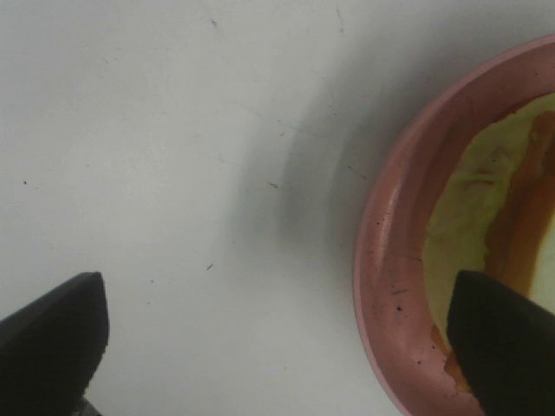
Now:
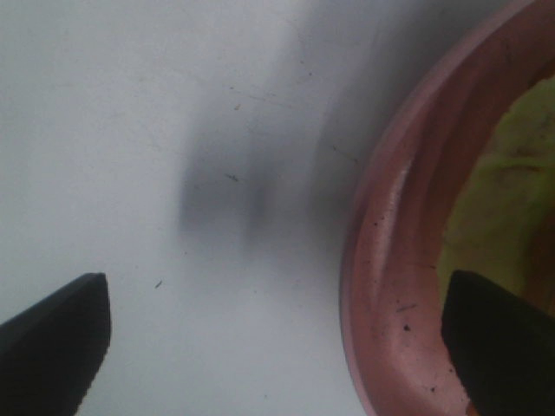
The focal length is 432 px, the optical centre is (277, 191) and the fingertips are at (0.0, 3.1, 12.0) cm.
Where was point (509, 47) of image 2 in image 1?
[472, 102]
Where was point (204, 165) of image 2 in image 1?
[254, 175]
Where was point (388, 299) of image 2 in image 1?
[386, 284]
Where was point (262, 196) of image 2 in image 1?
[294, 201]
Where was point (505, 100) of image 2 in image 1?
[468, 136]
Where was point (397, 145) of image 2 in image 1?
[395, 164]
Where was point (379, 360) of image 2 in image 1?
[379, 332]
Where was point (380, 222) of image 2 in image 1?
[381, 222]
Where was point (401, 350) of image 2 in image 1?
[395, 327]
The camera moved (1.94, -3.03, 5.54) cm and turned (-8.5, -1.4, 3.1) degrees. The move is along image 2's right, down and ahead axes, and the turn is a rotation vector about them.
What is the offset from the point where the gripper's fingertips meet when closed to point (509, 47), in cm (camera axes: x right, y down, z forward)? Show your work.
Same point in image 1: (472, 102)
Lens distortion: small
Without the rotation = (472, 102) rotated by (8.5, 1.4, -3.1) degrees = (487, 20)
Parallax in y = 20 - 47 = -27 px
Pixels from centre = 20 - 191 = -171 px
Depth = (focal length * move down - pixels from centre * move ahead) / parallax = (432 * (-3.03) - (-171) * 5.54) / (-27) = (-1308.96 - (-947.34)) / (-27) = -361.62 / (-27) = 13.4 cm
Right of the camera = (x - centre x) * depth / focal length = (509 - 277) * 13.4 / 432 = 7.2 cm
Down from the camera = (y - centre y) * depth / focal length = (47 - 191) * 13.4 / 432 = -4.5 cm
From the fingertips = (right, down, depth) - fingertips = (7.2, -4.5, 13.4) - (0.0, 3.1, 12.0) = (7.2, -7.6, 1.4) cm
If I closed now, would that point be between the fingertips? no
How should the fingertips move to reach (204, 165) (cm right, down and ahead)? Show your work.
Same point in image 1: (254, 175)
Lens distortion: small
Without the rotation = (254, 175) rotated by (8.5, 1.4, -3.1) degrees = (262, 111)
Parallax in x = 262 - 204 = 58 px
Pixels from centre = 262 - 277 = -15 px
Depth = (focal length * move right - pixels from centre * move ahead) / parallax = (432 * 1.94 - (-15) * 5.54) / 58 = (838.08 - (-83.1)) / 58 = 921.18 / 58 = 15.9 cm
Right of the camera = (x - centre x) * depth / focal length = (204 - 277) * 15.9 / 432 = -2.7 cm
Down from the camera = (y - centre y) * depth / focal length = (165 - 191) * 15.9 / 432 = -1.0 cm
From the fingertips = (right, down, depth) - fingertips = (-2.7, -1.0, 15.9) - (0.0, 3.1, 12.0) = (-2.7, -4.1, 3.9) cm
If I closed now, would that point be between the fingertips? no
